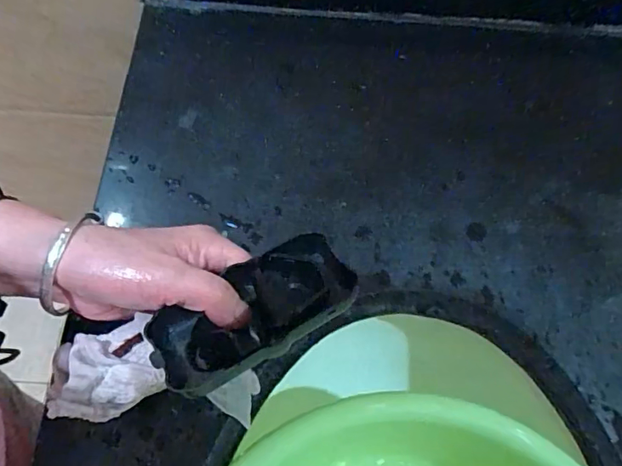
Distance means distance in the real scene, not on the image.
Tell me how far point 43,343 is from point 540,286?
42.97 inches

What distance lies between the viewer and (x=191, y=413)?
35.1cm

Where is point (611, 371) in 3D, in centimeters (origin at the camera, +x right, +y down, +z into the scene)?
(22.6, 10.4, 38.2)

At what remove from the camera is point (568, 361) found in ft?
1.255

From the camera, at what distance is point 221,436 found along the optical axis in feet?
1.137

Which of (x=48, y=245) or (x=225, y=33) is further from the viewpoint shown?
(x=225, y=33)

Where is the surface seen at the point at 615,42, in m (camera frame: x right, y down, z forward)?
(0.317, -0.198, 0.529)

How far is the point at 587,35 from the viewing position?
1.737ft

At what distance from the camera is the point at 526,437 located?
1.144 ft

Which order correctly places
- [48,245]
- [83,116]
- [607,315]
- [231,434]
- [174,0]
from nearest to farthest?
[48,245] → [231,434] → [607,315] → [174,0] → [83,116]

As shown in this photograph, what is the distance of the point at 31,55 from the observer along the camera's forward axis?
625mm

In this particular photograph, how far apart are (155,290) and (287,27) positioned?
14.43 inches

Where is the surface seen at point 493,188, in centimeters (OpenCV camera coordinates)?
(16.1, -3.9, 44.7)

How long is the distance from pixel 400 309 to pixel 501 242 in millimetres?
104

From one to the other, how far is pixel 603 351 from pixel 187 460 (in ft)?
1.043

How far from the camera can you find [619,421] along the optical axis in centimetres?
37.0

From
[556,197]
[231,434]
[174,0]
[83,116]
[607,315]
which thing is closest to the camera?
[231,434]

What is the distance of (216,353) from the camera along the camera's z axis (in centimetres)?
26.2

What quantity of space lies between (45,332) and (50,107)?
2.076 ft

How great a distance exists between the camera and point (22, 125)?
0.750 meters

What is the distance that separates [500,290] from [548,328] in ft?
0.145

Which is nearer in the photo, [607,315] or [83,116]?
[607,315]
